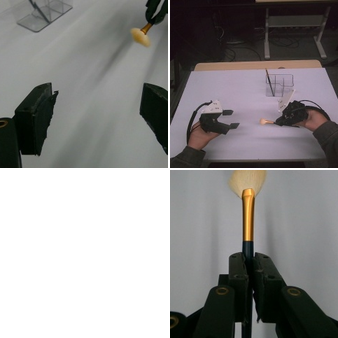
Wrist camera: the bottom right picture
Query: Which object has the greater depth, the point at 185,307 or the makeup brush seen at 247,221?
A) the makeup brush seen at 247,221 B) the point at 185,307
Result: B
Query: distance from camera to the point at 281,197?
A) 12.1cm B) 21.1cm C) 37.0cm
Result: B
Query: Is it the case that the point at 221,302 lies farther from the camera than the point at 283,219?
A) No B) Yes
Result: A
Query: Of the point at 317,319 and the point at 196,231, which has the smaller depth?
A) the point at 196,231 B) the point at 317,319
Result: B
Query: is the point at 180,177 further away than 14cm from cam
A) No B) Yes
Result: B
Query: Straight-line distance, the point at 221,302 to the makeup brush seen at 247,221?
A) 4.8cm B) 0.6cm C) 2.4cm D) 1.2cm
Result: A
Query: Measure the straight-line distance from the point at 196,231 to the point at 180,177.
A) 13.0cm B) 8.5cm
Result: B
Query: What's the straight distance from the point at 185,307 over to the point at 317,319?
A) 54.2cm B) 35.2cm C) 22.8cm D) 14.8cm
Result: D
